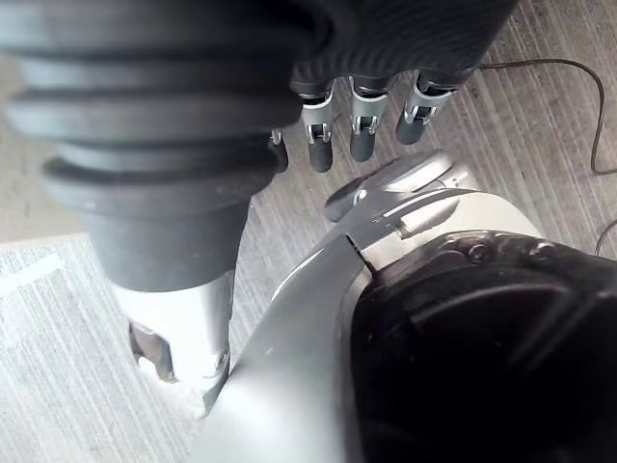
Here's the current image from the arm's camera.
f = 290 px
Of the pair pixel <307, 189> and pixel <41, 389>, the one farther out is pixel <41, 389>.
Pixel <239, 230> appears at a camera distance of 7 cm.
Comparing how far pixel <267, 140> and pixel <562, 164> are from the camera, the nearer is pixel <267, 140>.
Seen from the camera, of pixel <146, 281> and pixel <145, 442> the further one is pixel <145, 442>.
